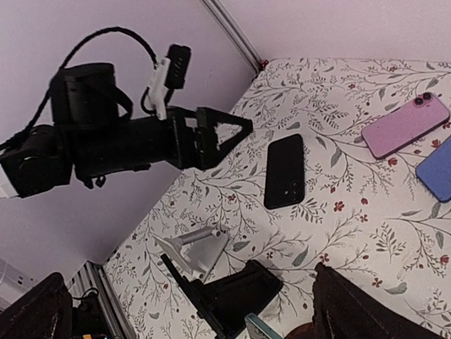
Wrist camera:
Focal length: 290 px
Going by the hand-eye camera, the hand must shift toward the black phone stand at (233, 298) down.
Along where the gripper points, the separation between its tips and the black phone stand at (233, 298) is 6.9 in.
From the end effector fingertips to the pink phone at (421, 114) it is 17.5 in.
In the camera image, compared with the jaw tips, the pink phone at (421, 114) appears higher.
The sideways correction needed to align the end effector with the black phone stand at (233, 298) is 2.6 in to the right.
